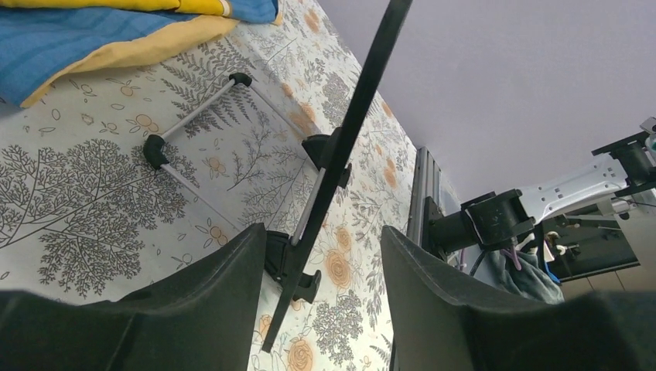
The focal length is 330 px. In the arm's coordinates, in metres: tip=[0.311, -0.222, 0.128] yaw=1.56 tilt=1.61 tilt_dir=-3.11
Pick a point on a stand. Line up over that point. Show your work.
Stand: pixel (197, 110)
Spot straight below the gripper: (186, 305)
Gap right in the picture ≈ -0.047 m (as if seen from straight overhead; perspective puts the point's pixel right of the landing spot)
Gap up in the picture ≈ 0.149 m
Picture right, in the arm's axes = (cos(yaw), sin(yaw)) = (cos(1.56), sin(1.56)) = (0.011, 1.000)
Picture up, in the arm's axes = (-sin(yaw), cos(yaw)) = (-1.000, 0.011)
Move = gap right × picture right + gap up × picture up = -0.047 × (0.011, 1.000) + 0.149 × (-1.000, 0.011) = (-0.150, -0.045) m
Goal = tip + move = (0.311, -0.222) + (-0.150, -0.045) = (0.161, -0.267) m
Distance to move = √((-0.150)² + (-0.045)²) = 0.157 m
Lined up to begin with (within 0.02 m)? 0.157 ≥ 0.02, so no
